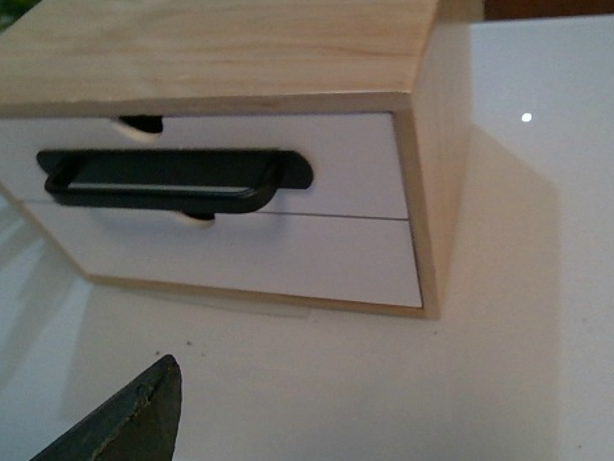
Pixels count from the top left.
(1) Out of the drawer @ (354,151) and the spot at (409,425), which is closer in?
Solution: The drawer @ (354,151).
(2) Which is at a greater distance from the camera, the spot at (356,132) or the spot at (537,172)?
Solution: The spot at (537,172).
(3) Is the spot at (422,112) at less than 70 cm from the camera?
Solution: Yes.
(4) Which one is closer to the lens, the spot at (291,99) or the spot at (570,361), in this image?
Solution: The spot at (291,99).
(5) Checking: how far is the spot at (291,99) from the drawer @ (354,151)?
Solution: 4.5 cm.
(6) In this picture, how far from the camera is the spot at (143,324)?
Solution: 49.3 cm.
